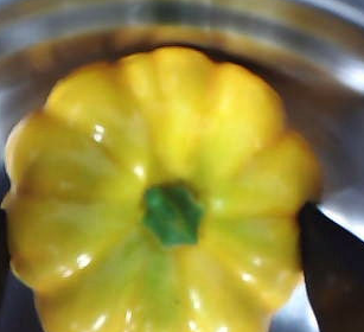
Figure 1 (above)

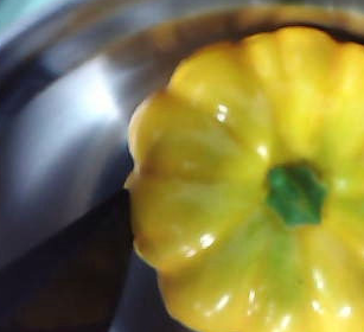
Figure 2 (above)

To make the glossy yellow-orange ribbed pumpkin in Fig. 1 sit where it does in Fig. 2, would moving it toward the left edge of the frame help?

no

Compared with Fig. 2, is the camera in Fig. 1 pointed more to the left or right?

right

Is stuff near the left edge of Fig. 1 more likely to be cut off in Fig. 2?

no

